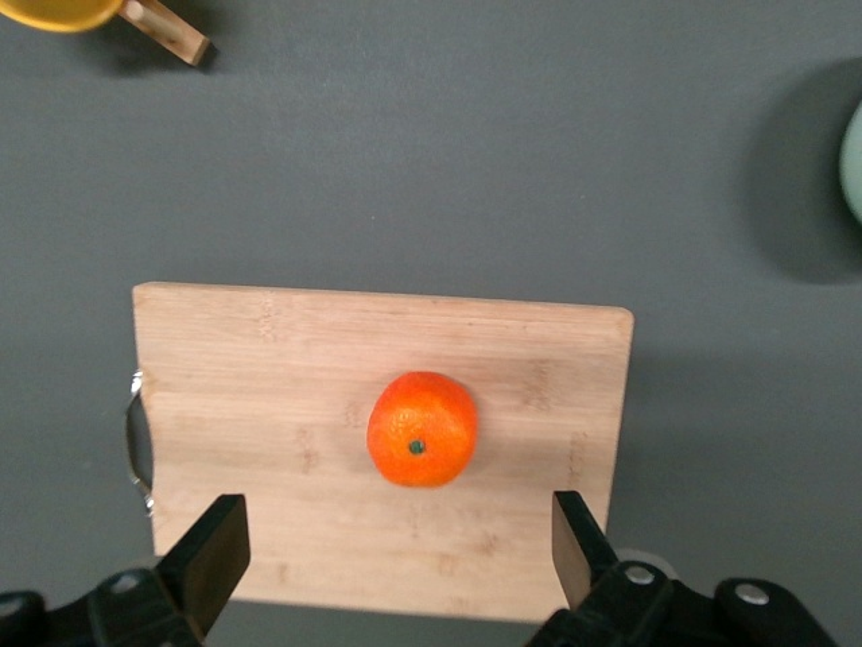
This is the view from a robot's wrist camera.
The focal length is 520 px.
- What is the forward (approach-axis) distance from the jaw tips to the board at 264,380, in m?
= 0.197
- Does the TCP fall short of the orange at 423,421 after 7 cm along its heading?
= yep
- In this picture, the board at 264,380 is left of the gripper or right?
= left
